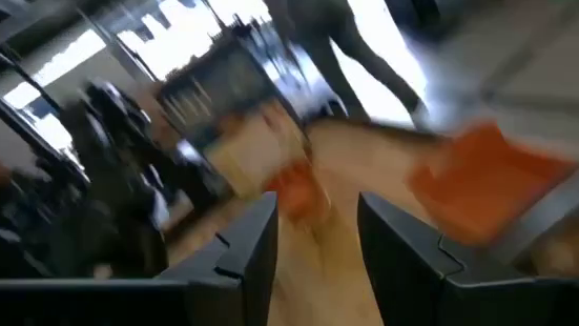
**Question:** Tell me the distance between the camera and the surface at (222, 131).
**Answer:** about 0.648 metres

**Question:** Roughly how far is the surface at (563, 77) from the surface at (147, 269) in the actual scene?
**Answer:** about 2.314 metres

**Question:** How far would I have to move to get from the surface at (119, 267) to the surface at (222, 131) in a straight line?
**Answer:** about 0.340 metres

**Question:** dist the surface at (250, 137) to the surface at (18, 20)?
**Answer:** about 3.036 metres

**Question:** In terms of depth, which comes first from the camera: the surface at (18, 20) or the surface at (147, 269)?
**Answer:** the surface at (147, 269)

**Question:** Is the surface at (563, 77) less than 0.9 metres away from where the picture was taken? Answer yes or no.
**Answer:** no

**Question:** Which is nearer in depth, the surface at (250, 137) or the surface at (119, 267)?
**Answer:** the surface at (119, 267)

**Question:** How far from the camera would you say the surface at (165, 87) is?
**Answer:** about 0.592 metres

